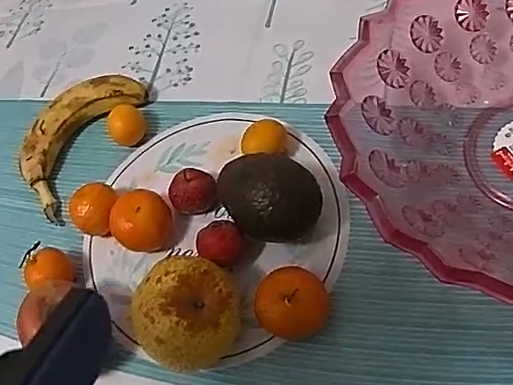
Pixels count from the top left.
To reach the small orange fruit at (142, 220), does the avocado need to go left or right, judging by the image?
left
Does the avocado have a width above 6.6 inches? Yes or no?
no
